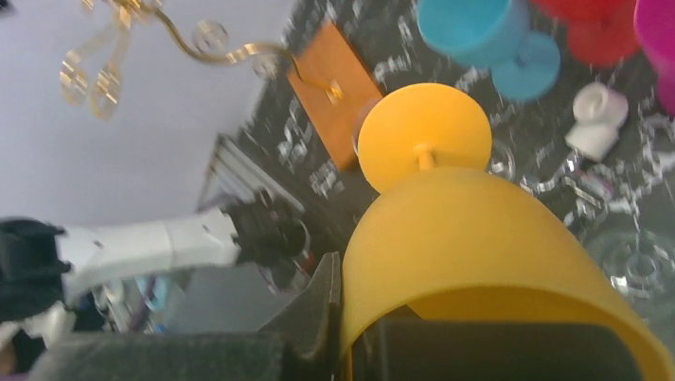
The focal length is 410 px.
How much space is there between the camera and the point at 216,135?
2.798ft

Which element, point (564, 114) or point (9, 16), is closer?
point (564, 114)

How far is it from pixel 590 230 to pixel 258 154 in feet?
1.844

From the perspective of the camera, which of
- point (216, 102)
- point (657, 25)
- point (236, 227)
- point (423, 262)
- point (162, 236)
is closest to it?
point (423, 262)

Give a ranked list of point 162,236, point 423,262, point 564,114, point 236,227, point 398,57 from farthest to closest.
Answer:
1. point 398,57
2. point 236,227
3. point 162,236
4. point 564,114
5. point 423,262

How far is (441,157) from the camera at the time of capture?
229mm

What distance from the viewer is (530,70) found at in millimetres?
450

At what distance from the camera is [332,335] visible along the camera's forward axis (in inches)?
2.89

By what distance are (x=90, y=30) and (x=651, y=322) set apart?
0.798 meters

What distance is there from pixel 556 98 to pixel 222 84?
600mm

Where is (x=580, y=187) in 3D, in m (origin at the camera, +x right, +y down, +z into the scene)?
(0.239, -0.003, 0.392)

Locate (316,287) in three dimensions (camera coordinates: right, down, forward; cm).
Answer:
(-0.5, 2.5, 10.5)

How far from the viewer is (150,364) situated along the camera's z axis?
0.032m

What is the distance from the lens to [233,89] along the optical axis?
0.827 m

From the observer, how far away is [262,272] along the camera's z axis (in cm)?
73.1

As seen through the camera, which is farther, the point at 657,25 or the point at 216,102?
the point at 216,102

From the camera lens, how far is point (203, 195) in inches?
35.25

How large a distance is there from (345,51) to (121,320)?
0.927m

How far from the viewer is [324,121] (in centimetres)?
63.5

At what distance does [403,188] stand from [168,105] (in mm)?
725

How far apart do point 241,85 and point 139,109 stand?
19.7cm

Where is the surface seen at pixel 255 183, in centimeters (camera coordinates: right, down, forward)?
(-15.3, -1.2, 77.7)

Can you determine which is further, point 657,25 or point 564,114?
point 564,114
